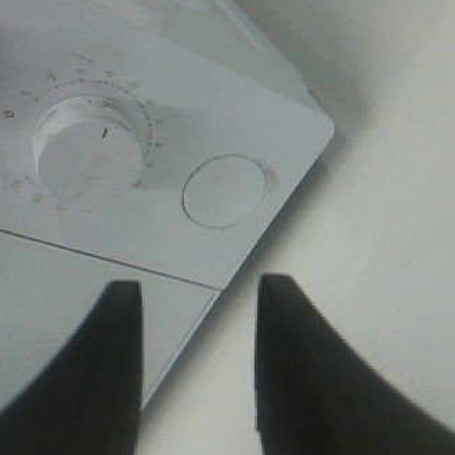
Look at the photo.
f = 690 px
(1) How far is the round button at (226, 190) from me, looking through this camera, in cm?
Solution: 27cm
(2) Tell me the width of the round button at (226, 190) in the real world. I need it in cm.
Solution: 3cm
